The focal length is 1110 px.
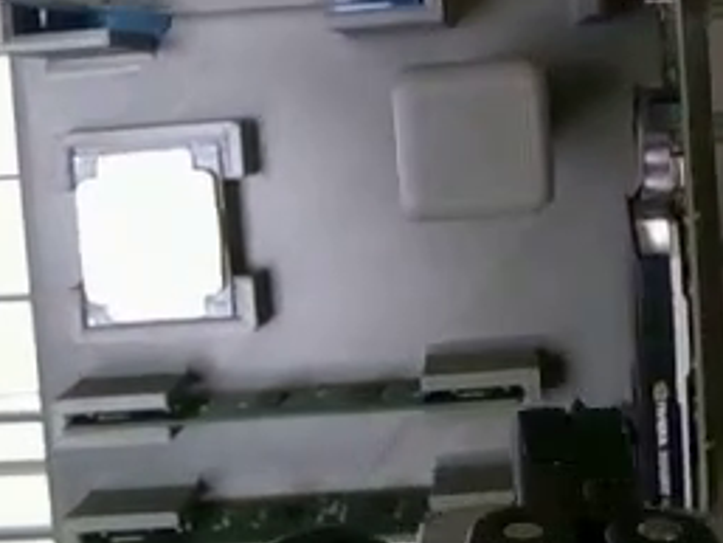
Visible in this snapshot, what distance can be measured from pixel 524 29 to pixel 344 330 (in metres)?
0.11

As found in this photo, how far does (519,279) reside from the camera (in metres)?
0.34

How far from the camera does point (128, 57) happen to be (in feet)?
1.14

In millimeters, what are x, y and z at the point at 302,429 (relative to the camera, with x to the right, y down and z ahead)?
(-17, 48, 358)

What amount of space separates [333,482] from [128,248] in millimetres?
96

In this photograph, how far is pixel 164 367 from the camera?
1.182 ft

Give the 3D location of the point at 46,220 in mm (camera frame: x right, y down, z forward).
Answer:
(-98, -17, 360)

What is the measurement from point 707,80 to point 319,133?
0.12 metres

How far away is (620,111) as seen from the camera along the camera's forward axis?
328mm

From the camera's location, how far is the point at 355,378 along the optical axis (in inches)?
13.90

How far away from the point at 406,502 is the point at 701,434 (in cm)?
11.4

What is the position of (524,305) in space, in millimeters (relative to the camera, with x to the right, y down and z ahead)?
(50, 10, 341)

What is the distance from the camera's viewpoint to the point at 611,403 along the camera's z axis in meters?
0.34

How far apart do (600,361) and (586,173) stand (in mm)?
58

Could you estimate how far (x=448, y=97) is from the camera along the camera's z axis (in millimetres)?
199

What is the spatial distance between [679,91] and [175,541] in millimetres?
199

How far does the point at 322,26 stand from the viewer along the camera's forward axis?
33.7 cm

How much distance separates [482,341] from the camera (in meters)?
0.34
